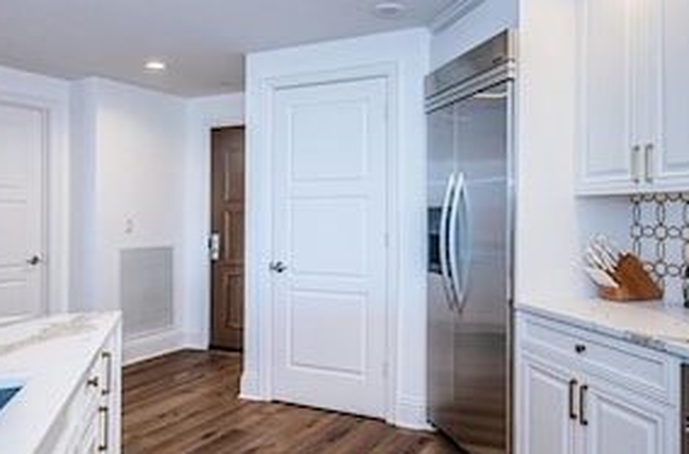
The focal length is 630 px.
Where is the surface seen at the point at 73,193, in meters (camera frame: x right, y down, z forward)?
(-2.15, -0.25, 5.31)

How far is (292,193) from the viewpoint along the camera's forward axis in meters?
4.07

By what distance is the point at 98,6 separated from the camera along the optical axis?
3467 millimetres

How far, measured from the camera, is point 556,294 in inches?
106

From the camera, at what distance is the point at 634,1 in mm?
2401

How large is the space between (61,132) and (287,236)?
2.39 m

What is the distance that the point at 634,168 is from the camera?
7.78 feet

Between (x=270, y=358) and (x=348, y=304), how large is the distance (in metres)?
0.71

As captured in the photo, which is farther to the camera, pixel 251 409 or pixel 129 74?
pixel 129 74

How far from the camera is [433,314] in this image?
345 centimetres

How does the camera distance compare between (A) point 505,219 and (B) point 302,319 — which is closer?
(A) point 505,219

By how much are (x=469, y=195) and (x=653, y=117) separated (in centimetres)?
95

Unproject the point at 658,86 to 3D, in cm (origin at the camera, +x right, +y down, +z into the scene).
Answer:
(117, -51, 226)

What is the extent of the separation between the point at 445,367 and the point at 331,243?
1101mm

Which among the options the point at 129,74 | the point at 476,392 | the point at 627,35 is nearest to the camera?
the point at 627,35

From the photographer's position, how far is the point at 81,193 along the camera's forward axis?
5222mm

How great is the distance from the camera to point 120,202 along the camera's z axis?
529cm

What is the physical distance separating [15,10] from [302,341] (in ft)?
8.01

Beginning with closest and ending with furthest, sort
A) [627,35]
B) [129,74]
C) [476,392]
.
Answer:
[627,35], [476,392], [129,74]

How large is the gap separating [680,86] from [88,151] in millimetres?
4366

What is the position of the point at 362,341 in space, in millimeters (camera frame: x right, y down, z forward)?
(127, 702, 3800)

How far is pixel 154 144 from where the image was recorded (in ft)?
18.4

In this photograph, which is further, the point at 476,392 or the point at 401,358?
the point at 401,358
